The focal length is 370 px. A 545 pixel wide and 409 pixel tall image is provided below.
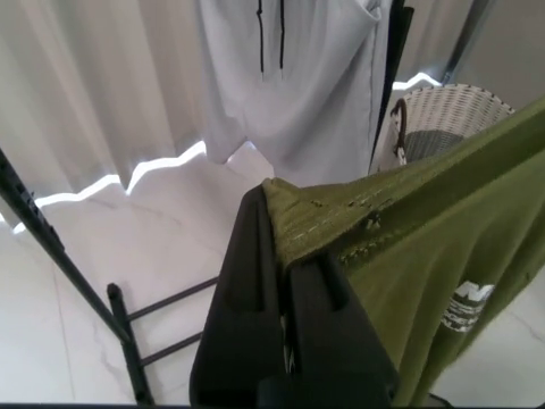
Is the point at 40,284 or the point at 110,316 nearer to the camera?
the point at 110,316

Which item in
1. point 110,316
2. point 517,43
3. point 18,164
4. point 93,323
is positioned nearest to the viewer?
point 110,316

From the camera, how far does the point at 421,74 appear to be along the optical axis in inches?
75.71

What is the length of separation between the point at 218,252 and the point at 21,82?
79.6cm

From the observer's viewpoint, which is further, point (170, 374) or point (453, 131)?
point (453, 131)

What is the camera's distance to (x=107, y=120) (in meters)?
1.240

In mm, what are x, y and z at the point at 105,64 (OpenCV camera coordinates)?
(-533, -447, 1125)

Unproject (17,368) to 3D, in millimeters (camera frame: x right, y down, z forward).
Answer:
(-700, 453, 942)

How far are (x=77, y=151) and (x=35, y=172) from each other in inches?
6.47

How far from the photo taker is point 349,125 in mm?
533

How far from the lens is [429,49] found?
181.9 cm

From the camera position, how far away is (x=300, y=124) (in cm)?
57.9

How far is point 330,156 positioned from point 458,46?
154.2 cm

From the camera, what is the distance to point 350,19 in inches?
16.94

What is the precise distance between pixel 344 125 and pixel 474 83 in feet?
4.574

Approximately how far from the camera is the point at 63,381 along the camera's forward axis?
929 mm

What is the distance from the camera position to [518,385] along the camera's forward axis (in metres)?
0.981

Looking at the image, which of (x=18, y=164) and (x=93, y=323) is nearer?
(x=93, y=323)

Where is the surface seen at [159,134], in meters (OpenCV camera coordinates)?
(-0.440, -0.271, 1.399)

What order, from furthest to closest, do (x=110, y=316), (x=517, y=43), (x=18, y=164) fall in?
(x=517, y=43) > (x=18, y=164) > (x=110, y=316)

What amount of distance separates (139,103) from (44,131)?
0.326m

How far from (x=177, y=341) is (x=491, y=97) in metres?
1.088

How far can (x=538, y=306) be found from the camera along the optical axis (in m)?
1.128
